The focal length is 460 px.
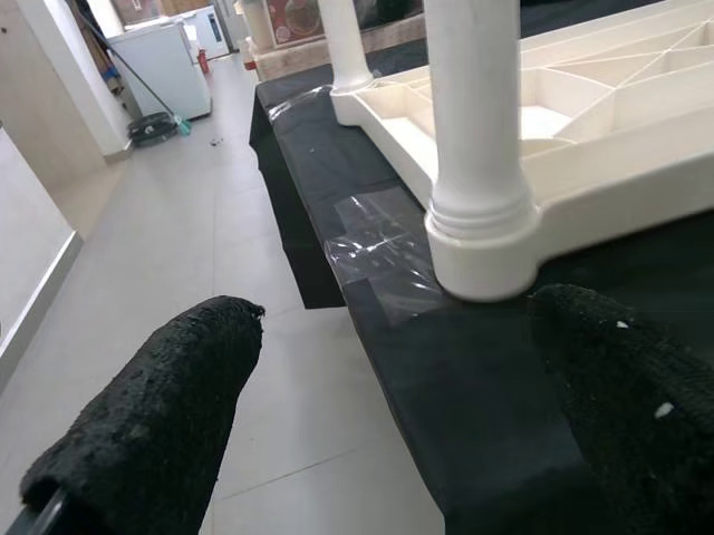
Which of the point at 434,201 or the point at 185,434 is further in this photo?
the point at 434,201

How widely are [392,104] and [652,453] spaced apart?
416 millimetres

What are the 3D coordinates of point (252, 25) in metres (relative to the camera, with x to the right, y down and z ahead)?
(-0.252, -0.576, 1.075)

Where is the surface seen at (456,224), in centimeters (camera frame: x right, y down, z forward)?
(4.4, -2.0, 20.8)

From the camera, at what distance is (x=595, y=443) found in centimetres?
7.9

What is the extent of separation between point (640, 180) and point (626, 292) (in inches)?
2.14

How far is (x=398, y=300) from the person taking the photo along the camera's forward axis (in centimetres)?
23.7

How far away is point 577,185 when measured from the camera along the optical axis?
0.732 feet

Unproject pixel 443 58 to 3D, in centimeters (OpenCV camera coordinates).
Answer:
(3.3, -8.3, 17.9)

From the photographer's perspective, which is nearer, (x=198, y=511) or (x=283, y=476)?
(x=198, y=511)

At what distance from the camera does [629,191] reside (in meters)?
0.216

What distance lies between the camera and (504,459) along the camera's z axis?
15.6 cm

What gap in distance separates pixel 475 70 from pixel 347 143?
0.273 meters

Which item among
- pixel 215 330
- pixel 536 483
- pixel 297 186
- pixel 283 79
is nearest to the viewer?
pixel 215 330

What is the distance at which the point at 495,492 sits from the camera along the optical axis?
0.148 meters

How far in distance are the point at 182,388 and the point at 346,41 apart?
436 millimetres

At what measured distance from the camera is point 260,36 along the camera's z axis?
1.086 metres

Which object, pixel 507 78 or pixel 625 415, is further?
pixel 507 78

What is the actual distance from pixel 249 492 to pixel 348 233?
0.779 metres

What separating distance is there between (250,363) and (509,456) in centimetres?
10.3

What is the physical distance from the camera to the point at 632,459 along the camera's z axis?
0.069 meters

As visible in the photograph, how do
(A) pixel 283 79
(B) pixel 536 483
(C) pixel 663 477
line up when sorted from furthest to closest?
(A) pixel 283 79 > (B) pixel 536 483 > (C) pixel 663 477

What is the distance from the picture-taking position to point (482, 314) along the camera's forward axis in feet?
0.704
